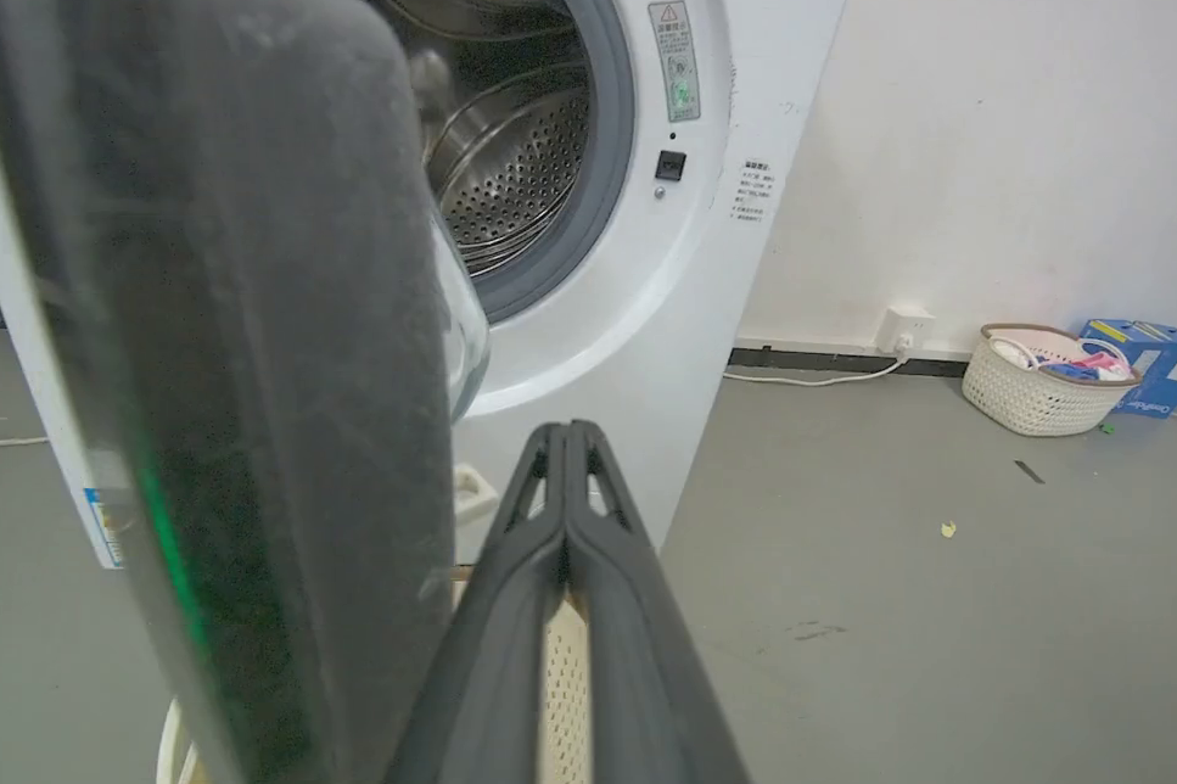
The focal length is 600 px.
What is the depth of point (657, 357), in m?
0.561
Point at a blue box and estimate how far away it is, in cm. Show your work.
Location: (1153, 358)
Opposite edges: (1138, 414), (1149, 322)
Apparent size = sqrt((1149 - 1138)^2 + (414 - 322)^2) = 93 px
Real size ≈ 21.8 cm
Distance from the camera = focal length * real size / apparent size = 600 * 21.8 / 93 = 140.6 cm
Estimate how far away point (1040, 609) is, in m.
0.806
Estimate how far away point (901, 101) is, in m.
1.006
